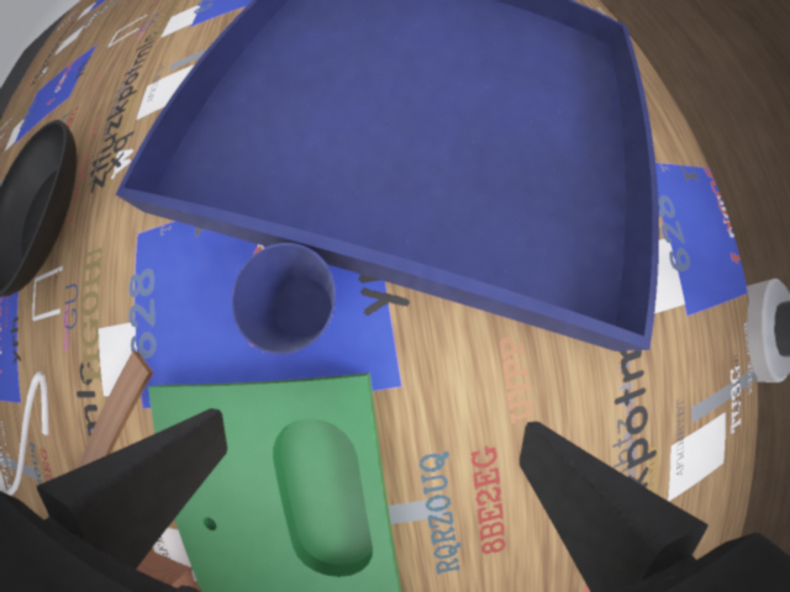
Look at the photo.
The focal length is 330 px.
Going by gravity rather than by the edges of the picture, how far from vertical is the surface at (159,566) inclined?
0°
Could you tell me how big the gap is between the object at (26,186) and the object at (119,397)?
4.7 in
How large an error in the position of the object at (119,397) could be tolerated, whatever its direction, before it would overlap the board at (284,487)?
0.4 in
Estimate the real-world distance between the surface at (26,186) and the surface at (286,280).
13.2 in
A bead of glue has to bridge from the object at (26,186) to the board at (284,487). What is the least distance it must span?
5.8 in
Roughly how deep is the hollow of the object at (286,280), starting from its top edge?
1.3 in
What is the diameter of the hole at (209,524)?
0.3 in
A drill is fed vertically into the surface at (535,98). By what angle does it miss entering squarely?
0°
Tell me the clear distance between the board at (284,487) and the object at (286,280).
0.6 in
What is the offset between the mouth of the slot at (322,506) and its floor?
0.4 in
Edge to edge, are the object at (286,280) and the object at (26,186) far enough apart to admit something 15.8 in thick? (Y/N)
N
